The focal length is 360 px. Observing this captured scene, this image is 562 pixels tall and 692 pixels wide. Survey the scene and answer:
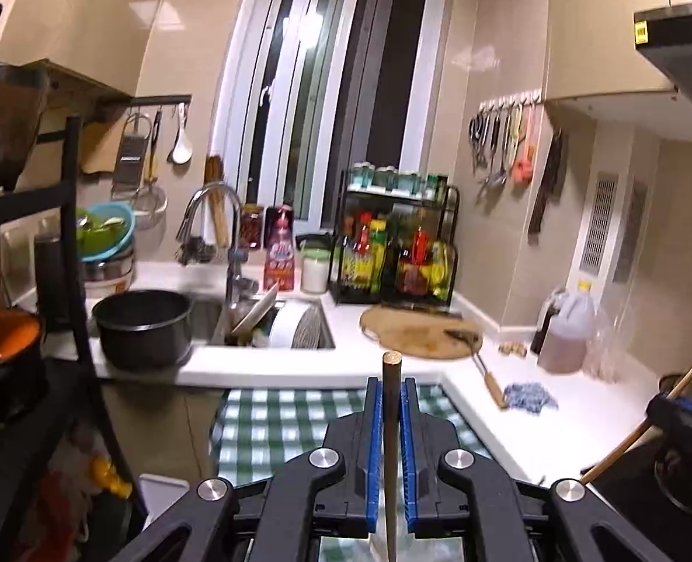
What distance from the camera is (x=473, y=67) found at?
3.642 ft

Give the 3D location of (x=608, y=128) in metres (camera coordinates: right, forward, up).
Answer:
(0.726, 0.754, 0.454)

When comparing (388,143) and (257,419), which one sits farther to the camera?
(388,143)

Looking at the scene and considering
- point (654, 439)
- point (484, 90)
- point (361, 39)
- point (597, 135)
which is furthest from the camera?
point (361, 39)

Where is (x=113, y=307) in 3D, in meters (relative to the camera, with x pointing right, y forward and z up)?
(-0.523, 0.680, -0.051)

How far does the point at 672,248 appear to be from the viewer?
0.67m

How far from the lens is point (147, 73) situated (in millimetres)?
962

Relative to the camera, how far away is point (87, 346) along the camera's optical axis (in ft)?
1.99

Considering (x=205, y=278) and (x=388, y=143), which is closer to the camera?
(x=205, y=278)

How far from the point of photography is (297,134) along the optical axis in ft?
4.07

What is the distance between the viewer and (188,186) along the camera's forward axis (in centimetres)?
112.2

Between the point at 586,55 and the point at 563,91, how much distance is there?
0.12m

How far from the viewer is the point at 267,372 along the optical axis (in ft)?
2.39

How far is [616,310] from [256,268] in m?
1.16

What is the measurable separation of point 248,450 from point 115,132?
1.12 meters

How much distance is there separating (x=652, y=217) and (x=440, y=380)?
78.1cm

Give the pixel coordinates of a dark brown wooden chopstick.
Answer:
(390, 444)

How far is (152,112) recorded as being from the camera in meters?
1.01
